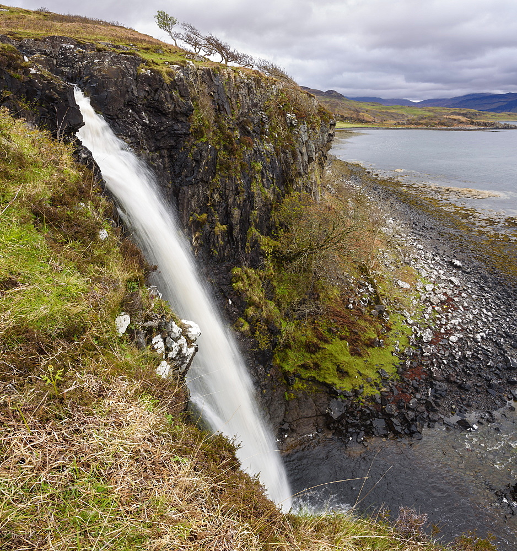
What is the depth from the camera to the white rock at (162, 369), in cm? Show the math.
Edges: (166, 361), (157, 374)
Real size parallel to the image plane ≈ 32.8 cm
Apparent size = √((166 − 157)² + (374 − 361)²) = 16 px
Focal length ≈ 280 px
Distance from the camera = focal length × real size / apparent size = 280 × 32.8 / 16 = 574.0 cm
